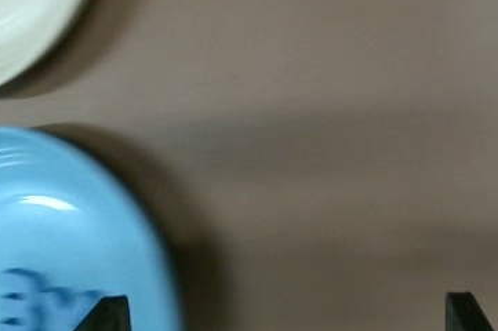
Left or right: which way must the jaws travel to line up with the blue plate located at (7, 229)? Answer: left
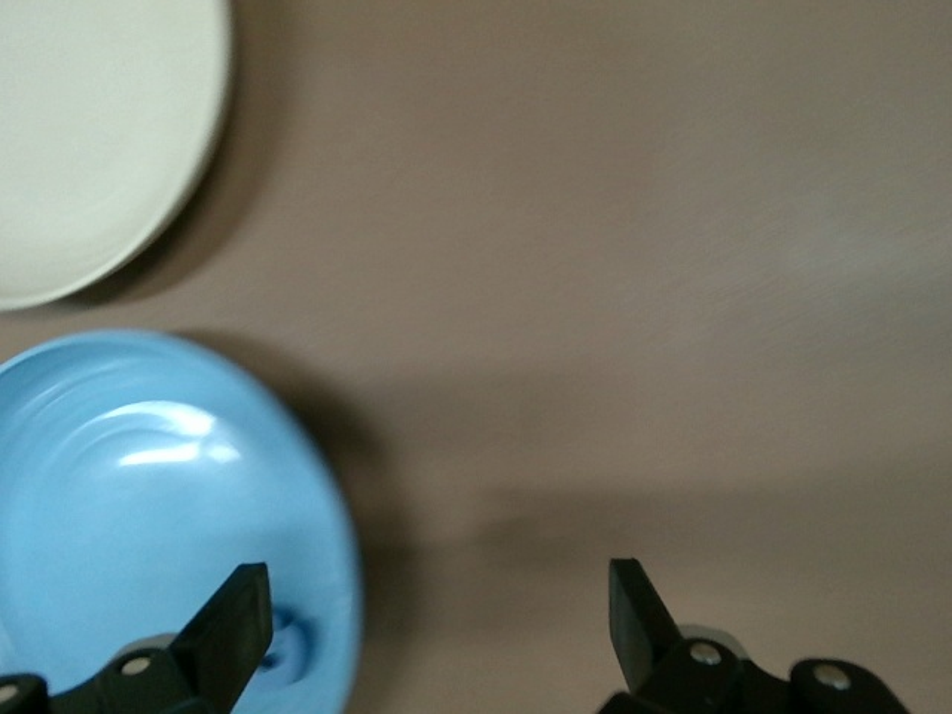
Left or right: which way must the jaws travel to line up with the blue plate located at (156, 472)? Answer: left
